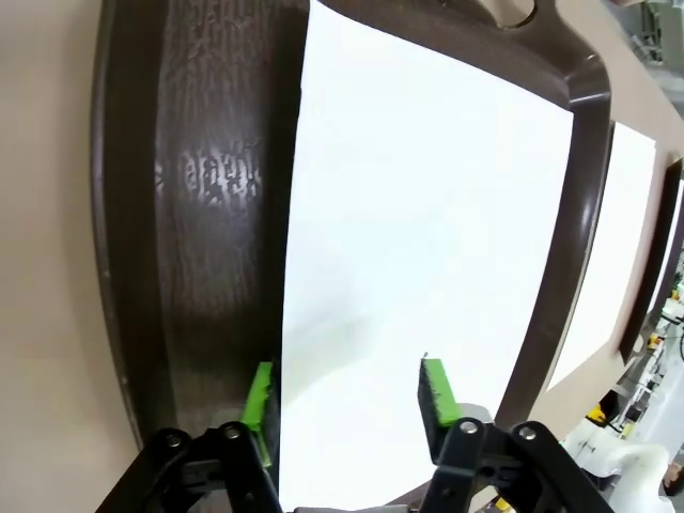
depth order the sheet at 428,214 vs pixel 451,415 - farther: sheet at 428,214
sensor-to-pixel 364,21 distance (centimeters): 13
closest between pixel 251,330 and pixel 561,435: pixel 251,330
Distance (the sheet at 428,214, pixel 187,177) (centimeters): 11
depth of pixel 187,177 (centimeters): 12
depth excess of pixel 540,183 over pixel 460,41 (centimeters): 7
